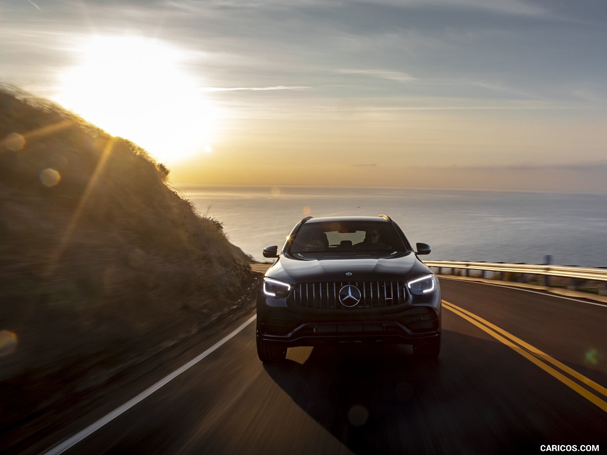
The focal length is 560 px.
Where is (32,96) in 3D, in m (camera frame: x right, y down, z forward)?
(-6.66, -3.23, 13.75)

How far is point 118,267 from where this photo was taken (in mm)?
9914

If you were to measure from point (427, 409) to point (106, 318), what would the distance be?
5060mm

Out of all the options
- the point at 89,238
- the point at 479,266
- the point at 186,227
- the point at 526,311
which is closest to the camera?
the point at 89,238

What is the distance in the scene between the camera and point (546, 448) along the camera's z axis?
391 centimetres

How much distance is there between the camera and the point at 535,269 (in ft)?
70.0

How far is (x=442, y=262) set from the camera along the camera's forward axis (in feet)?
118

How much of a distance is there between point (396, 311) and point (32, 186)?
768cm

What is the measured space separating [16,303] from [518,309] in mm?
10095

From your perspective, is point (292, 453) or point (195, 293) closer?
point (292, 453)

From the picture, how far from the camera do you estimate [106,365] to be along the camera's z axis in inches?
270

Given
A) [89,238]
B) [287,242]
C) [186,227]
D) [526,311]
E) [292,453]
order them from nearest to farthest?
[292,453] → [287,242] → [89,238] → [526,311] → [186,227]

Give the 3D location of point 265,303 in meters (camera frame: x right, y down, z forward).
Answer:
(-0.44, 0.86, 6.37)

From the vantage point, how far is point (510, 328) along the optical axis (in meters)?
9.52

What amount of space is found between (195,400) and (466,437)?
248 cm

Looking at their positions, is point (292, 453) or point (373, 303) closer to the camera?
point (292, 453)

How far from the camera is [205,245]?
16688 millimetres

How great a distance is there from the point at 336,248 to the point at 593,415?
14.1 ft

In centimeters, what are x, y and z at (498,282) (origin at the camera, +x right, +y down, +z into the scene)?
(876, 247, 2517)

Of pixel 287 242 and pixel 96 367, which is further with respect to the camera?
pixel 287 242

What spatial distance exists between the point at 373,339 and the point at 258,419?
180 cm

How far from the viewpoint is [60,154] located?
12.2m

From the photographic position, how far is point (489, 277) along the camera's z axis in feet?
100
